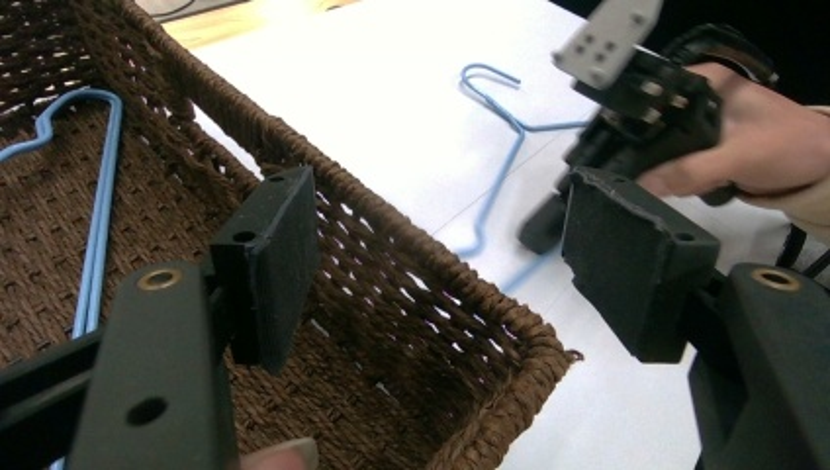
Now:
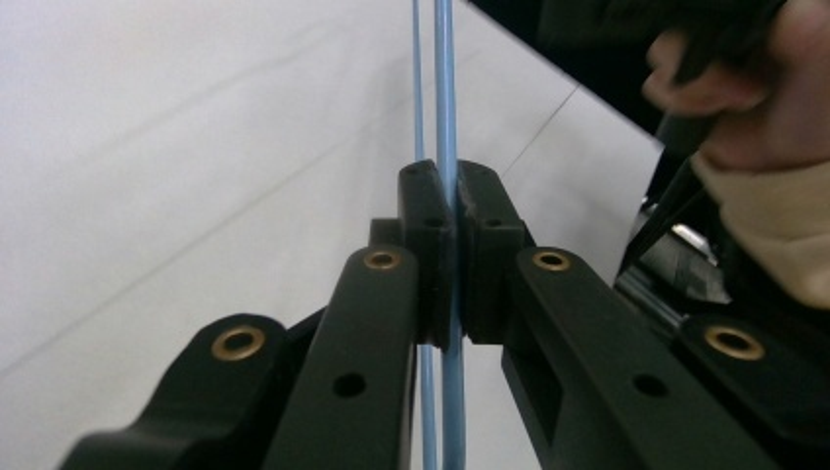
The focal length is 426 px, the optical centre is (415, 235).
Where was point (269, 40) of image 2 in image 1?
[495, 79]
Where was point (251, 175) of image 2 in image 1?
[507, 157]
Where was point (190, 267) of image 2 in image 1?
[488, 204]
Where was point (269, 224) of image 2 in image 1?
[524, 184]
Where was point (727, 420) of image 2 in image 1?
on the gripper
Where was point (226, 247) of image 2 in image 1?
[504, 195]
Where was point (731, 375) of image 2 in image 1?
on the gripper
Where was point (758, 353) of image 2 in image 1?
on the gripper
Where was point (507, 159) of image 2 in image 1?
hidden
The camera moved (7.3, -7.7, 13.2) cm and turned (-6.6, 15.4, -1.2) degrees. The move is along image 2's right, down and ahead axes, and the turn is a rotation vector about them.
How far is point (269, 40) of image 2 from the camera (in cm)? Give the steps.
In image 1: (495, 79)
Lens distortion: small
Corrected for the turn = (495, 79) rotated by (6.6, -15.4, 1.2) degrees = (384, 24)
Disparity in x = 384 − 269 = 115 px
Pixels from centre = 384 − 415 = -31 px
Depth = (focal length × move right − pixels from centre × move ahead) / disparity = (426 × 7.3 − (-31) × 13.2) / 115 = (3109.8 − (-409.2)) / 115 = 3519 / 115 = 30.6 cm
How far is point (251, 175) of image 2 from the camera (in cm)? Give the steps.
In image 1: (507, 157)
Lens distortion: small
Corrected for the turn = (507, 157) rotated by (6.6, -15.4, 1.2) degrees = (394, 108)
Disparity in x = 394 − 251 = 143 px
Pixels from centre = 394 − 415 = -21 px
Depth = (focal length × move right − pixels from centre × move ahead) / disparity = (426 × 7.3 − (-21) × 13.2) / 143 = (3109.8 − (-277.2)) / 143 = 3387 / 143 = 23.7 cm
